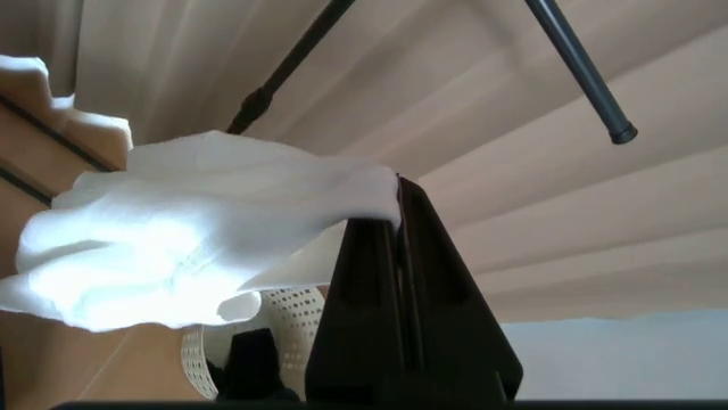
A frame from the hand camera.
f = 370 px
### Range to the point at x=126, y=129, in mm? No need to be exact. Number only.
1229

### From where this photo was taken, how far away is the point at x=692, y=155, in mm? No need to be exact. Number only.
593

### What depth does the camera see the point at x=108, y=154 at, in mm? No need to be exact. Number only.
1175

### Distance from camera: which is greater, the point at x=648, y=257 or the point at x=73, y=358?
point at x=73, y=358

